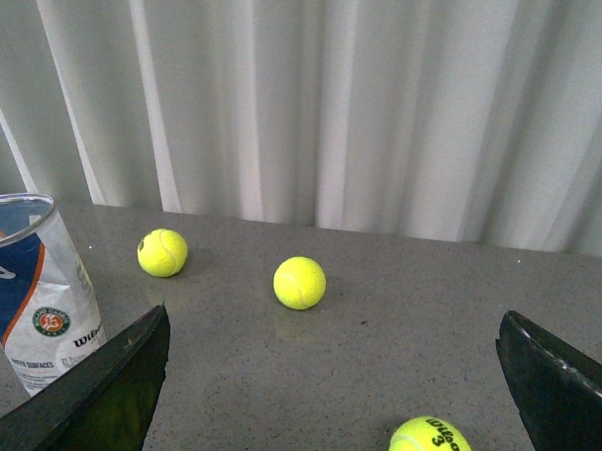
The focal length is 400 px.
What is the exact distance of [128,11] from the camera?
56.0 cm

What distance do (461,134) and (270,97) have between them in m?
0.292

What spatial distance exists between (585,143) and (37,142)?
2.939ft

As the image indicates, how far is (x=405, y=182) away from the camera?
0.672m

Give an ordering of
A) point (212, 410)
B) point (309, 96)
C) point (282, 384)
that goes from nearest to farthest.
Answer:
point (212, 410), point (282, 384), point (309, 96)

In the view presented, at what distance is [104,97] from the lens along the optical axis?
645 mm

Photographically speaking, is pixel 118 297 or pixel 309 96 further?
pixel 309 96

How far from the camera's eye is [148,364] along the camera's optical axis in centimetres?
8.6

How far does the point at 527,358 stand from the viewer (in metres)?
0.088

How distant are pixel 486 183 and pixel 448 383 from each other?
0.363 m

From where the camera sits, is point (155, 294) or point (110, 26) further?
point (110, 26)

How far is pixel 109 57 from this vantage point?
617 millimetres

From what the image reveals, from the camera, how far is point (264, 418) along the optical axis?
377mm

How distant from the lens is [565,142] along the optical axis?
574mm

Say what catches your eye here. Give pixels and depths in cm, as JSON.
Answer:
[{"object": "can", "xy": [38, 287], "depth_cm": 28.7}]

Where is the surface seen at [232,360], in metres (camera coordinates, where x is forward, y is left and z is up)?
(0.438, 0.077, -0.152)

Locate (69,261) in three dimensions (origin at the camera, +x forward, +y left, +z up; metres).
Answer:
(0.302, 0.180, -0.028)

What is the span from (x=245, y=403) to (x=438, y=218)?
45.0 centimetres
